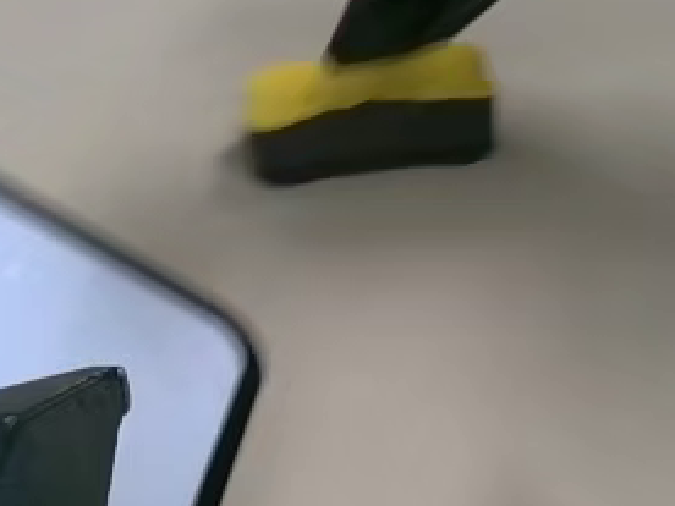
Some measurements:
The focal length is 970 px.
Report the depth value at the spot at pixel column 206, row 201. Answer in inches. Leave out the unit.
11.4
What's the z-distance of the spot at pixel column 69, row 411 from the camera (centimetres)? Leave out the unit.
8.5
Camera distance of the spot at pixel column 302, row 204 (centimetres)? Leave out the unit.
28.5
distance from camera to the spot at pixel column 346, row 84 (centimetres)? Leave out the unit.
27.8
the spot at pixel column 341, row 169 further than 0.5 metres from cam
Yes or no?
no
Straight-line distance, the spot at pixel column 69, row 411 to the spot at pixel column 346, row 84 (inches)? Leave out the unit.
8.0
